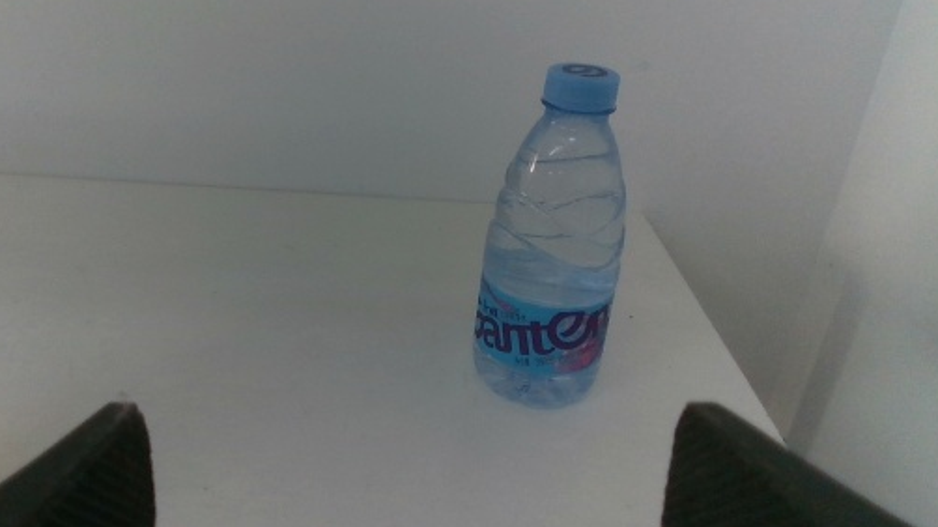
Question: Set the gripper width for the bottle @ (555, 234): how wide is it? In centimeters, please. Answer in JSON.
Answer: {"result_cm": 5.8}

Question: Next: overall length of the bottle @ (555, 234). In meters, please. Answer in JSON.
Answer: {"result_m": 0.161}

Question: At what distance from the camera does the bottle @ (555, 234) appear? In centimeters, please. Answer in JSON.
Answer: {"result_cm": 37.0}

